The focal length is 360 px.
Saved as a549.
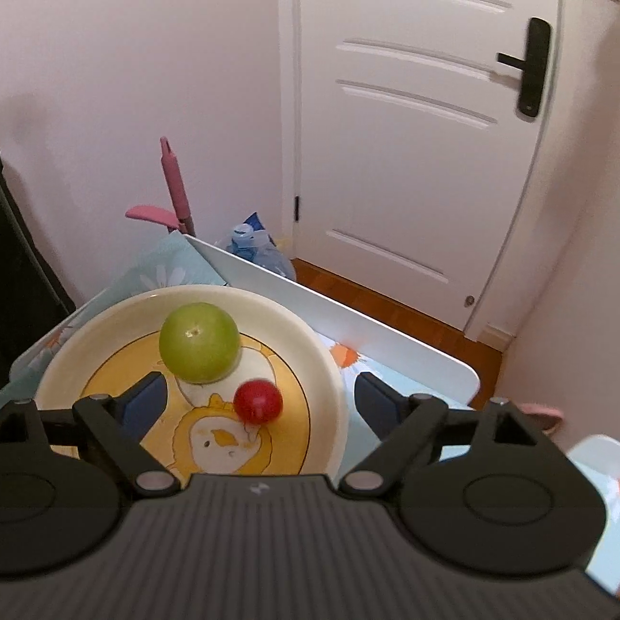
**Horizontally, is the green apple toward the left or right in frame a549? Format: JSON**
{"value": "left"}

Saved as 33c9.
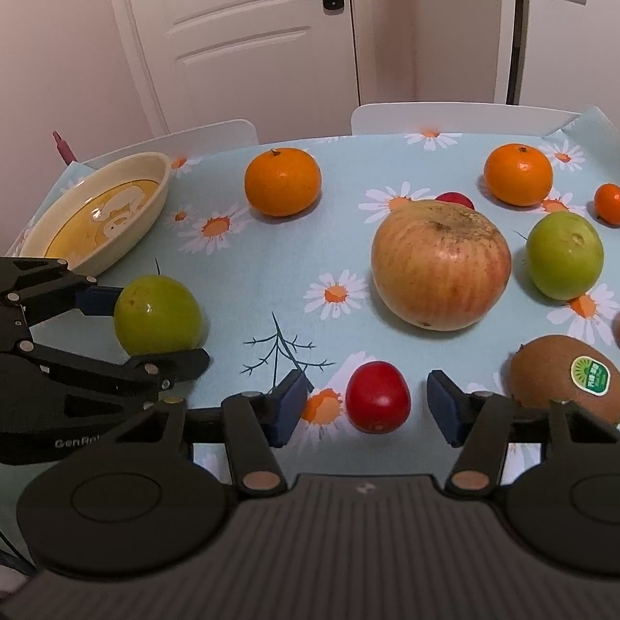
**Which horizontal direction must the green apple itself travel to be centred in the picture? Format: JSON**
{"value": "left"}

